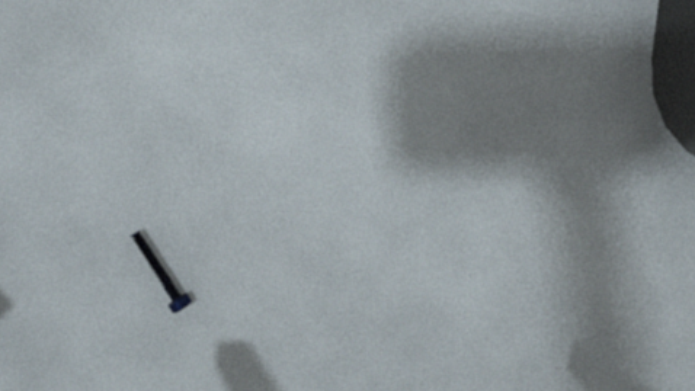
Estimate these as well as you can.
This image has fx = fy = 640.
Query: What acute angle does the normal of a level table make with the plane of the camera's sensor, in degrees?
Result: 80
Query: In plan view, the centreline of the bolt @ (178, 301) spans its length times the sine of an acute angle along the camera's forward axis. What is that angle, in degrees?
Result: 60
